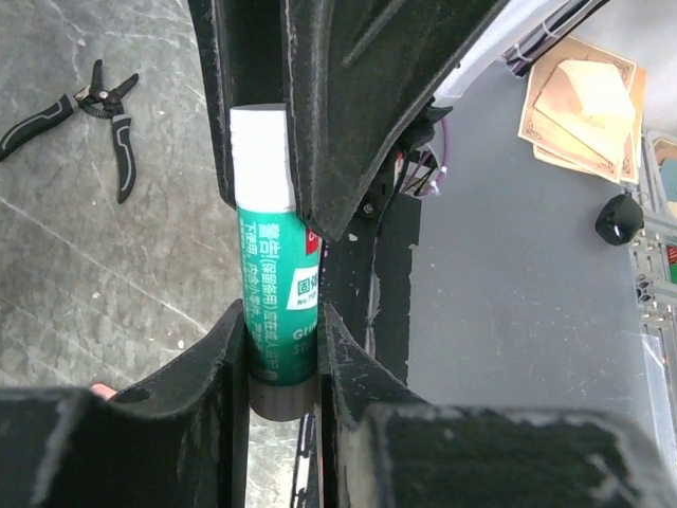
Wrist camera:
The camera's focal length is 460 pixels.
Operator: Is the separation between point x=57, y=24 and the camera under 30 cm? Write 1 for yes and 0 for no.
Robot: 0
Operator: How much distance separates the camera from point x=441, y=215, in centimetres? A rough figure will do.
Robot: 62 cm
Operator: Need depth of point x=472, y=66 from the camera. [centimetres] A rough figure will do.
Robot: 43 cm
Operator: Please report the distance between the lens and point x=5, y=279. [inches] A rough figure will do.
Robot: 16 in
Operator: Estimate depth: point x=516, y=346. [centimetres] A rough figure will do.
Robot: 60 cm
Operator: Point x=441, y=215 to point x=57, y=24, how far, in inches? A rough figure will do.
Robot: 21 in
